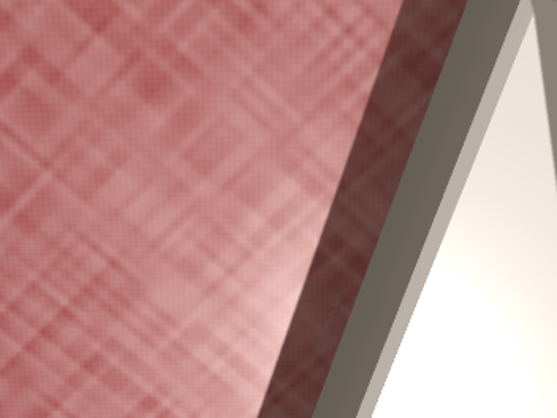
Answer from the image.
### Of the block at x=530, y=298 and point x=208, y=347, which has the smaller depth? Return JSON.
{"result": "block at x=530, y=298"}

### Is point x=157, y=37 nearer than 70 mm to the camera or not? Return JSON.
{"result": false}

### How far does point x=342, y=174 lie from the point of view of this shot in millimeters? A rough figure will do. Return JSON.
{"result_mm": 135}

